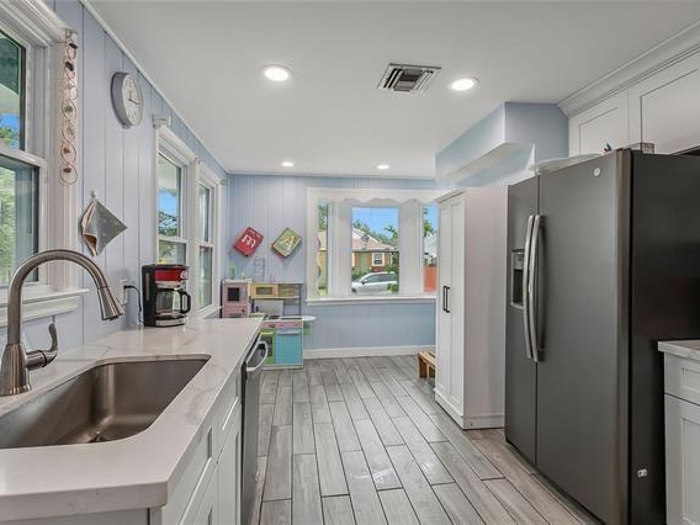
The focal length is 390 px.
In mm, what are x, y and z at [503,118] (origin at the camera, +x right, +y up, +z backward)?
(1096, 1023, -2763)

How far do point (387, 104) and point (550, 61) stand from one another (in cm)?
106

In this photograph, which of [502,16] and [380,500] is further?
[380,500]

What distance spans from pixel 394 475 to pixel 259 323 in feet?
4.02

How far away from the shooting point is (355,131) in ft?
11.2

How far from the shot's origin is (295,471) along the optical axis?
2442 millimetres

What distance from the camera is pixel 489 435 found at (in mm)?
2878

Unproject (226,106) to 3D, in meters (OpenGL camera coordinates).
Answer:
(-0.90, 1.14, -2.91)

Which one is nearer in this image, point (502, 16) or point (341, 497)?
point (502, 16)

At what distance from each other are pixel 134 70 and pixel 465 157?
250cm

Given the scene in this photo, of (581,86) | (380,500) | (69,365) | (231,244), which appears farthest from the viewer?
(231,244)

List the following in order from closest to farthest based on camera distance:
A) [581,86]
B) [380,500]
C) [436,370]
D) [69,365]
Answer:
[69,365]
[380,500]
[581,86]
[436,370]

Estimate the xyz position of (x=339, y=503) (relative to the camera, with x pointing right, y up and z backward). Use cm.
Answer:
(-5, -129, -211)

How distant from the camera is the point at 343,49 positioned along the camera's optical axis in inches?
82.0

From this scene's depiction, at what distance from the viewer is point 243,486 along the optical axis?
1.75 m

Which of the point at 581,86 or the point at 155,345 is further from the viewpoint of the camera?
the point at 581,86

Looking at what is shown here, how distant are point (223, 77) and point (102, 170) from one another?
3.19 ft

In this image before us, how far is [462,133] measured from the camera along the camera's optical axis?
341 cm

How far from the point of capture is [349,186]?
5.29m

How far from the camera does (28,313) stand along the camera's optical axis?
1331 millimetres

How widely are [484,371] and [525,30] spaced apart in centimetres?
226

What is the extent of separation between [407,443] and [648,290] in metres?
1.81

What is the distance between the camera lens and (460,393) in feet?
10.0
